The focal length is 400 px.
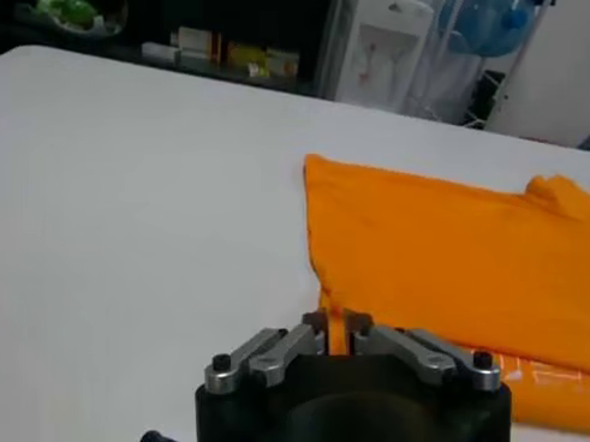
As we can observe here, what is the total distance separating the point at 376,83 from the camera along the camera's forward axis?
1601 millimetres

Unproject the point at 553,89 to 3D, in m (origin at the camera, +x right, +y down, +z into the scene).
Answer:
(1.355, -0.690, 1.972)

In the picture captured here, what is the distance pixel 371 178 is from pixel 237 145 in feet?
0.552

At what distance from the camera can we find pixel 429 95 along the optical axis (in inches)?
78.37

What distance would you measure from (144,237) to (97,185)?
0.086 metres

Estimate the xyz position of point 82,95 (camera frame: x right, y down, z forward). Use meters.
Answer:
(-0.268, -0.158, 0.515)

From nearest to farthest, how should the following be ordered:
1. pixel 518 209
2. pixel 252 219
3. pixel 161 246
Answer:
pixel 161 246, pixel 252 219, pixel 518 209

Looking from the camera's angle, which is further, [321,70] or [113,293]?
[321,70]

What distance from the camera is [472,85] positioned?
1957 millimetres

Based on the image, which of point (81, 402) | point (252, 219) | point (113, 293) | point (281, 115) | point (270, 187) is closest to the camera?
point (81, 402)

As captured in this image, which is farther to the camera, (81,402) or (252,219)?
(252,219)

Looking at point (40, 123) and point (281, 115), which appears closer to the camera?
point (40, 123)

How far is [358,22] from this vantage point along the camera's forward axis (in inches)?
56.51

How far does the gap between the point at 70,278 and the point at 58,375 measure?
0.078m

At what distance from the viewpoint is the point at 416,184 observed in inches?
18.92

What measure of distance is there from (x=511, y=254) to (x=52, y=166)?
46.9 centimetres

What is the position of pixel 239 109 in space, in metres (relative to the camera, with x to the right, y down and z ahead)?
(-0.078, -0.158, 0.571)

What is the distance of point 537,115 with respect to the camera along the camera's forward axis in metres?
2.061

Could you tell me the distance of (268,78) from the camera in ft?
5.500

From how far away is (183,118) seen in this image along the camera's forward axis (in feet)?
1.700

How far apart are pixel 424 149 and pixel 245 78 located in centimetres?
122.3

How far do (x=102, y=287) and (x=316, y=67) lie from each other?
1737 mm

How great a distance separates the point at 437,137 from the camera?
63.6 centimetres
